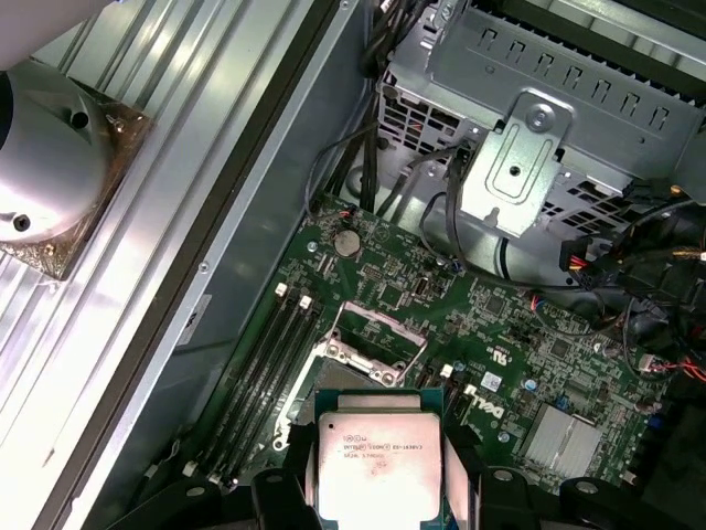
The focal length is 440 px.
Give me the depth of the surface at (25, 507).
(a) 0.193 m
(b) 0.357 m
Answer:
(b)
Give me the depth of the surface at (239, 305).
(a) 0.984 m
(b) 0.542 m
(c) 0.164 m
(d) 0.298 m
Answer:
(d)
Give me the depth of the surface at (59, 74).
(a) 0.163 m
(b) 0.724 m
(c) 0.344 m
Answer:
(c)
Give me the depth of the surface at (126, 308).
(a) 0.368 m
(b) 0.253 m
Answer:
(a)
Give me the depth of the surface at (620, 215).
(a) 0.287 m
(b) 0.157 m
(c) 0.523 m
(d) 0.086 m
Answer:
(a)
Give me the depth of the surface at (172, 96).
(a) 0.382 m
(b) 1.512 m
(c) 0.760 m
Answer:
(a)
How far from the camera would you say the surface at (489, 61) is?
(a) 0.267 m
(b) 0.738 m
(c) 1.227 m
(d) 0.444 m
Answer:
(a)
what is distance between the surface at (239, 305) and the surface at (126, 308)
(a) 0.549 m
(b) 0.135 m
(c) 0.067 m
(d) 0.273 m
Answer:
(b)
